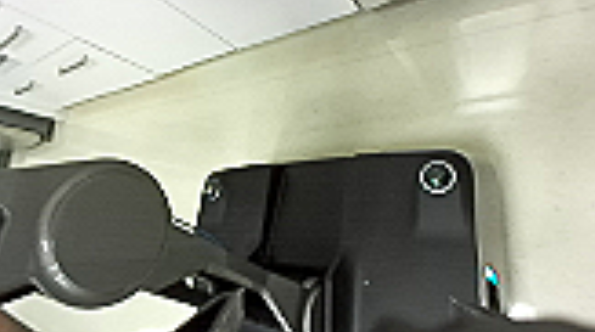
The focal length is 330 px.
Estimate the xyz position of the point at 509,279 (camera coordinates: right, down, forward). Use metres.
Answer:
(0.440, 0.236, 0.691)

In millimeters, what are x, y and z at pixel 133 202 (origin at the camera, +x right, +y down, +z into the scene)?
(-150, 33, 301)

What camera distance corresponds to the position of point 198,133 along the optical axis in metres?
1.365

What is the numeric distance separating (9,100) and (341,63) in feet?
6.769

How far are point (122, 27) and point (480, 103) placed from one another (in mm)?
1099

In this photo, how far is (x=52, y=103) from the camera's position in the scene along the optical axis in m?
1.966

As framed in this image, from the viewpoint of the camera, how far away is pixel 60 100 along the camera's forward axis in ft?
6.212

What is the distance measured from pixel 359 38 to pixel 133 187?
34.94 inches

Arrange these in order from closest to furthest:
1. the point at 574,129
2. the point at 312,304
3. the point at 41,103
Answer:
1. the point at 312,304
2. the point at 574,129
3. the point at 41,103

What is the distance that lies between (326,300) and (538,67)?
702 mm

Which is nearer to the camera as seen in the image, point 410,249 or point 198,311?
point 198,311

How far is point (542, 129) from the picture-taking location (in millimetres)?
727

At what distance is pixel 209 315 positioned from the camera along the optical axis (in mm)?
120

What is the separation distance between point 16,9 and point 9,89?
101.2cm

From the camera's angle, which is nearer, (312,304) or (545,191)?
(312,304)

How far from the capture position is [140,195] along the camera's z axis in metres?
0.308

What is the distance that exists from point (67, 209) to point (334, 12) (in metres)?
0.867

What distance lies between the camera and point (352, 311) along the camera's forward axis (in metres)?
0.560

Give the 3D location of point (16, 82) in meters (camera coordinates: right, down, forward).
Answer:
(-1.410, -0.423, 1.638)

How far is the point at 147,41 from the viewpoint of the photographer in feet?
3.825

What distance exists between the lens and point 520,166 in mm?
735

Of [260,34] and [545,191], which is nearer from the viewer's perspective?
[545,191]

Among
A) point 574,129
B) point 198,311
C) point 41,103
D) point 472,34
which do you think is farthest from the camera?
point 41,103
